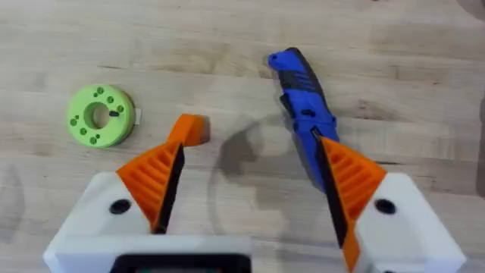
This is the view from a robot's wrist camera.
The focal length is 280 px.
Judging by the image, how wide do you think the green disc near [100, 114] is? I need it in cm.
Around 9.3 centimeters.
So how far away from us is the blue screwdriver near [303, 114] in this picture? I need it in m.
Around 0.352 meters.
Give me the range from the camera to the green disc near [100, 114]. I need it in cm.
Around 39.8 centimeters.
